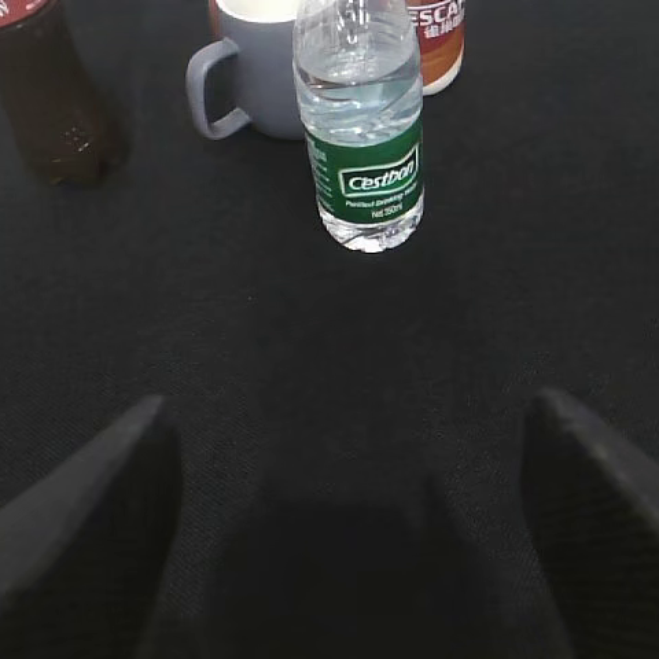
The cup at (254,28): how far in front of the fingers, along the direction the hand points? A rough figure will do. Don't use digits.
twenty-two centimetres
Say the move that gets the fingers lined up with the cup at (254,28). A rough figure will do. Don't use digits.
left: four centimetres and up: six centimetres
